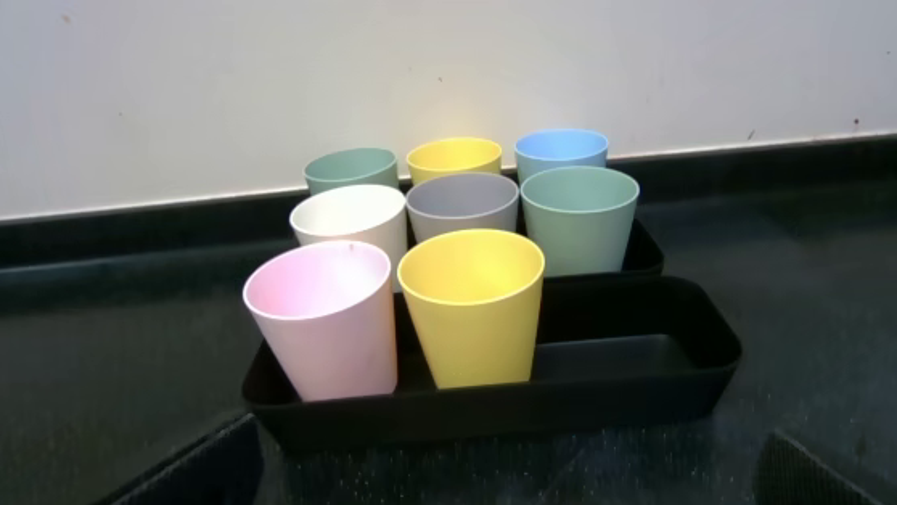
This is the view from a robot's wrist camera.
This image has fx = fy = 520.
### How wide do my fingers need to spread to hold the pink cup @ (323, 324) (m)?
0.067 m

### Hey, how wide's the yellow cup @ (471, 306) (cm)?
6.6 cm

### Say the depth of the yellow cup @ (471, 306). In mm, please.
242 mm

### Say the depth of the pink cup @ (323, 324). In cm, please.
25.0 cm

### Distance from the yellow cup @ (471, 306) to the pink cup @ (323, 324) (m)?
0.072 m

